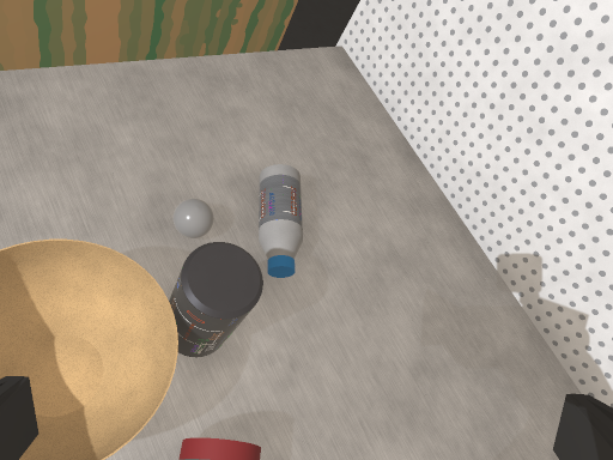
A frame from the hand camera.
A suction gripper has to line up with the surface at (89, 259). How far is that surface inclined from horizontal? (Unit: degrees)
76 degrees.

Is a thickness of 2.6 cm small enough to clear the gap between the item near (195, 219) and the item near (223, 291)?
Yes.

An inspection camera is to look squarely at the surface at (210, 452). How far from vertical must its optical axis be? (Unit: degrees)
27 degrees.

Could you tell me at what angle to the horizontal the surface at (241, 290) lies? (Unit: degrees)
0 degrees.

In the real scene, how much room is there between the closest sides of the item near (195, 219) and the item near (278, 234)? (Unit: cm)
5.1 cm.

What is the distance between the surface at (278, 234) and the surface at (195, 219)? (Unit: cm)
8.8 cm.

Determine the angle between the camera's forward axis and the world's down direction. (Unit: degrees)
38 degrees.

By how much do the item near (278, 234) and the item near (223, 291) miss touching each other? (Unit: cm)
5.6 cm.

